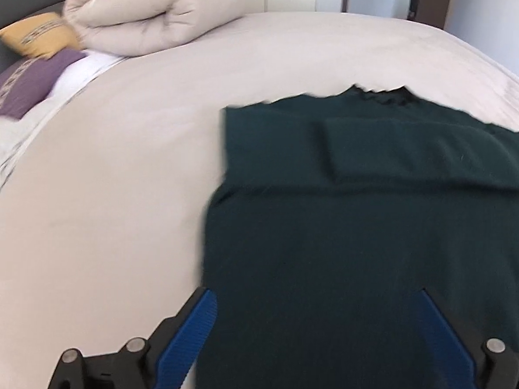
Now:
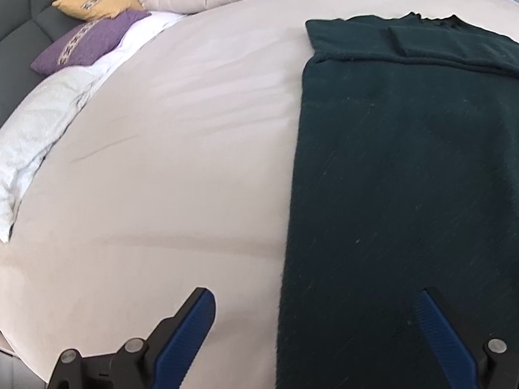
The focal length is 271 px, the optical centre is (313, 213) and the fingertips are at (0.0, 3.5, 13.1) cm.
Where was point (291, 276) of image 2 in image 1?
out of view
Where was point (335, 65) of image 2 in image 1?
[242, 207]
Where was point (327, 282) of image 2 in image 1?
out of view
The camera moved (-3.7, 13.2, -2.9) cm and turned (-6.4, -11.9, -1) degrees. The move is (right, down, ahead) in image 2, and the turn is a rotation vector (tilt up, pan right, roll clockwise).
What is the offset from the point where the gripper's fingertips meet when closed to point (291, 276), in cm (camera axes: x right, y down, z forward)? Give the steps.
Same point in image 1: out of view, so can't triangulate
Estimated depth ≈ 14.7 cm
Right of the camera = (x - centre x) * depth / focal length = (291 - 313) * 14.7 / 271 = -1.2 cm
Down from the camera = (y - centre y) * depth / focal length = (276 - 213) * 14.7 / 271 = 3.4 cm
From the fingertips = (right, down, depth) - fingertips = (-1.2, 3.4, 14.7) - (0.0, 3.5, 13.1) = (-1.2, -0.1, 1.6) cm
Would closing now pinch that exact spot? no
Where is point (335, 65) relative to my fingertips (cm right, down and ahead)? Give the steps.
Same point in image 1: (242, 207)
Lens distortion: too large to triangulate
Estimated depth ≈ 27.1 cm
Right of the camera ≈ 2.4 cm
Down from the camera ≈ -16.7 cm
From the fingertips = (right, down, depth) - fingertips = (2.4, -16.7, 27.1) - (0.0, 3.5, 13.1) = (2.4, -20.2, 14.0) cm
Would closing now pinch that exact spot? no
